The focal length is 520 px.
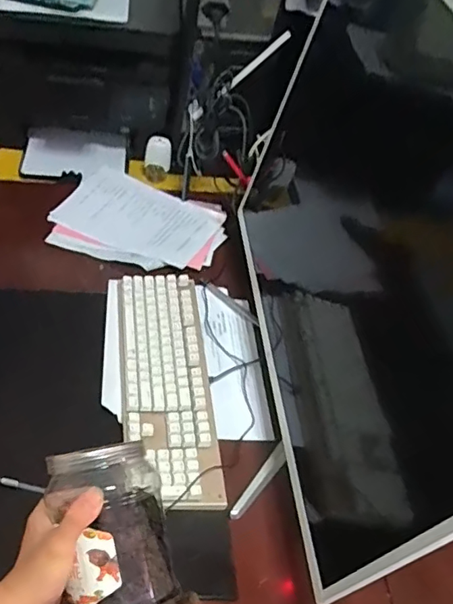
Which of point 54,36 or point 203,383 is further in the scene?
point 54,36

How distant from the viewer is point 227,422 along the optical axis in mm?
934

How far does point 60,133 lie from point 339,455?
899 millimetres

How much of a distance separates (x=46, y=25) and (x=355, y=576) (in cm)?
106.9

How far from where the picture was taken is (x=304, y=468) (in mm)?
767

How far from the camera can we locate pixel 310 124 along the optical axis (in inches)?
53.61

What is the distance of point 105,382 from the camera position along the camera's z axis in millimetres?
772

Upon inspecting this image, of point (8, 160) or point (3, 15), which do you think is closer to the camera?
point (3, 15)

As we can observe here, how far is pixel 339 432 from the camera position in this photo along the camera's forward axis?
810 millimetres

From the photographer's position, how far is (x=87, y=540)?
344 millimetres

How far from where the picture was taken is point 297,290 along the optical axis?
1.035 metres

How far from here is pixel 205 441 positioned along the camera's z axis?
2.296 ft

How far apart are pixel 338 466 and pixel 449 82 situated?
3.166ft

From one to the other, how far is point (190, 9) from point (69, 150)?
335mm

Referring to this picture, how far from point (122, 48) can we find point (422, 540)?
1.006m

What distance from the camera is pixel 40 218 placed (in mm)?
1029

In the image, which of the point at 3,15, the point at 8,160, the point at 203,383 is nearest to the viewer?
the point at 203,383

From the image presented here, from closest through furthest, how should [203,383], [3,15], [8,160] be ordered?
[203,383]
[3,15]
[8,160]

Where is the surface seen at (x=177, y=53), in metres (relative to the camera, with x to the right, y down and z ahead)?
(-0.114, -0.431, 1.123)

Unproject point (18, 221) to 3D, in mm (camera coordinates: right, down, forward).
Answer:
(-409, -146, 1011)

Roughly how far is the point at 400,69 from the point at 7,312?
3.227 ft

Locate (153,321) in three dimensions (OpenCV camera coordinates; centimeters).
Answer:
(-12.5, 4.1, 85.5)
